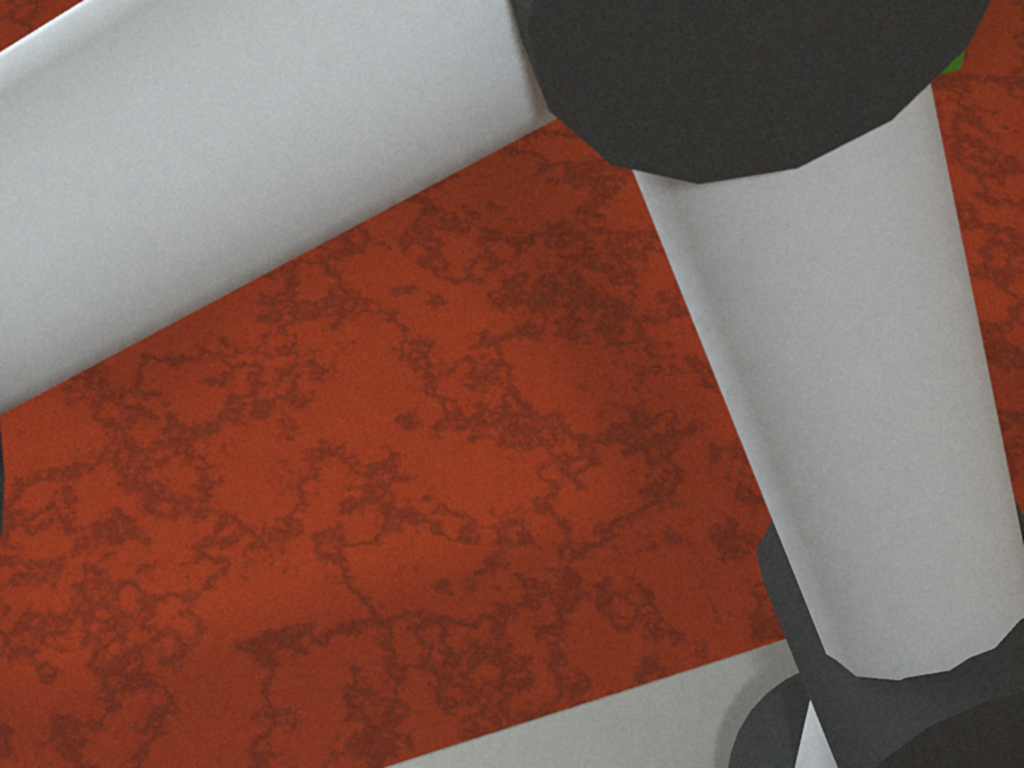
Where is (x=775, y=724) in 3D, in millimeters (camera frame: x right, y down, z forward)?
(104, 135, 733)

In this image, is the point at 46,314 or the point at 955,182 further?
the point at 955,182

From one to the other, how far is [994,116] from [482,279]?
1.952 feet

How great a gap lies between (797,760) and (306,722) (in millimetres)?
838

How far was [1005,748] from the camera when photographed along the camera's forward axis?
0.598 metres

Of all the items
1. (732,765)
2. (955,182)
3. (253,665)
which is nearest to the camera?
(732,765)

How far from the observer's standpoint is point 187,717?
1.495 metres

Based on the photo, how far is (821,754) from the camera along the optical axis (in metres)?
0.671

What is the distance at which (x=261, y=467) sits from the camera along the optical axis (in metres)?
1.664

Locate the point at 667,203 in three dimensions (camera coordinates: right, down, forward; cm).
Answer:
(3.5, -4.1, 42.3)

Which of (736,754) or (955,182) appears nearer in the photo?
(736,754)

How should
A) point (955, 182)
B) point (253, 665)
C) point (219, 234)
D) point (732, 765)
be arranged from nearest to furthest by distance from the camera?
point (219, 234) → point (732, 765) → point (253, 665) → point (955, 182)

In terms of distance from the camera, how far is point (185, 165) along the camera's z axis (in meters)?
0.379

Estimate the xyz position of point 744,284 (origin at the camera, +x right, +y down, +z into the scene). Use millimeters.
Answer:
(54, -23, 433)

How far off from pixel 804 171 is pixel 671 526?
1.237 m

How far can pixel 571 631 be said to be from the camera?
1.549m

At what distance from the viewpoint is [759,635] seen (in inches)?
60.87

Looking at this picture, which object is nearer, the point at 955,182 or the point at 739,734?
the point at 739,734

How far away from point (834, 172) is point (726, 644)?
1.173m

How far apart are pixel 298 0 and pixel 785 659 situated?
497 millimetres

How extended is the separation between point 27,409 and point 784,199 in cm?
140.0

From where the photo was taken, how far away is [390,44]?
0.362m

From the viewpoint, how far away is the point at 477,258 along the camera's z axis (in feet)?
6.029
